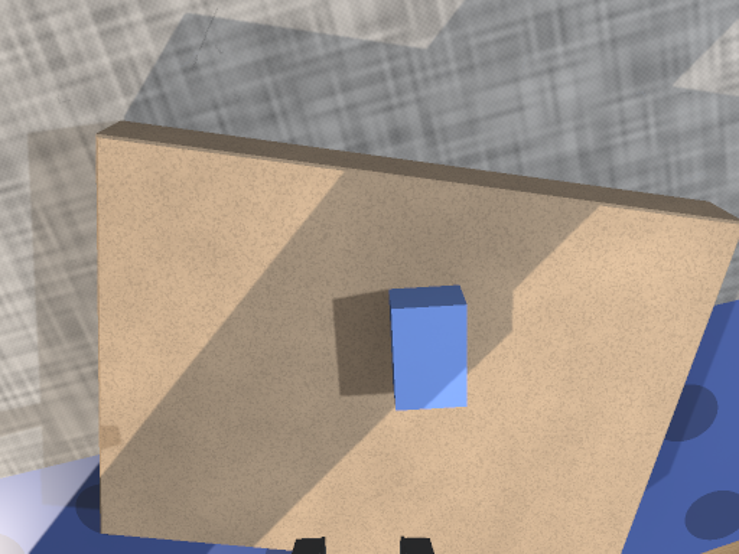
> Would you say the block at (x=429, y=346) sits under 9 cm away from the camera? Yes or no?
no
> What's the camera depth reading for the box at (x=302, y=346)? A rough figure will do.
approx. 21 cm
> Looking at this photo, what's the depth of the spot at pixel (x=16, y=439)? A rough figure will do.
approx. 25 cm
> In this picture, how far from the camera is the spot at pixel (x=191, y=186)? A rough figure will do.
approx. 19 cm
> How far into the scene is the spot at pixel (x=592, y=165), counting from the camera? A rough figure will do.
approx. 22 cm
